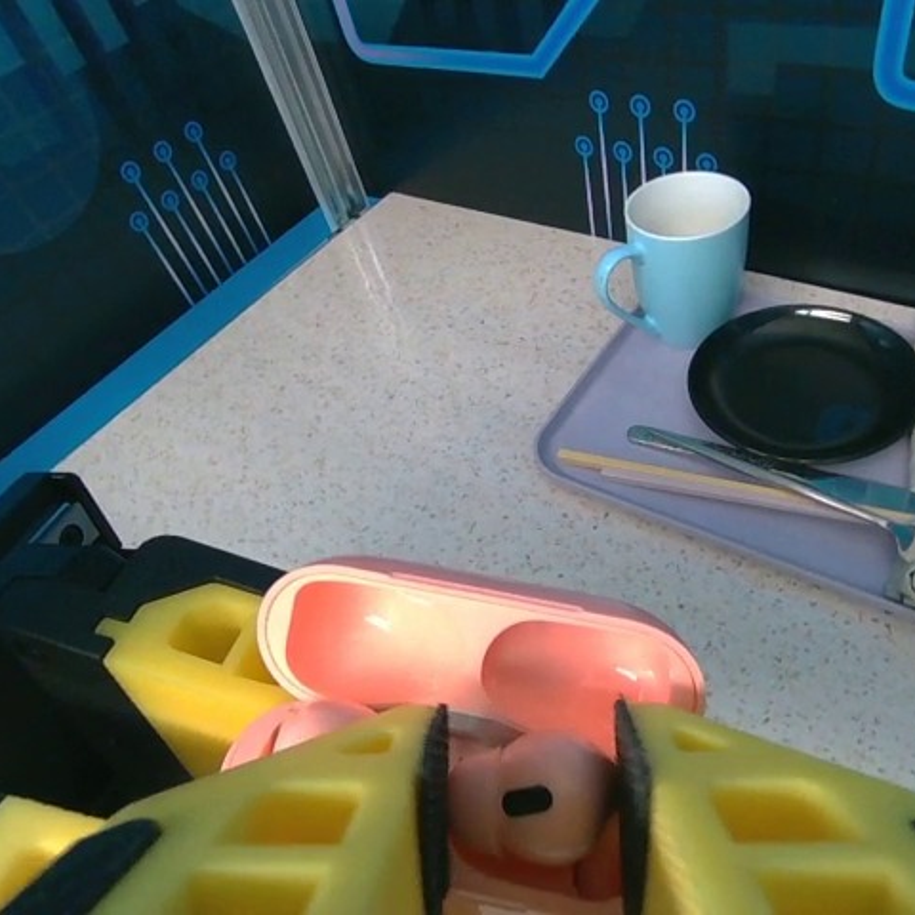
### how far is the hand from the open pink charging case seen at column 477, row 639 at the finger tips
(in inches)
about 0.6 inches

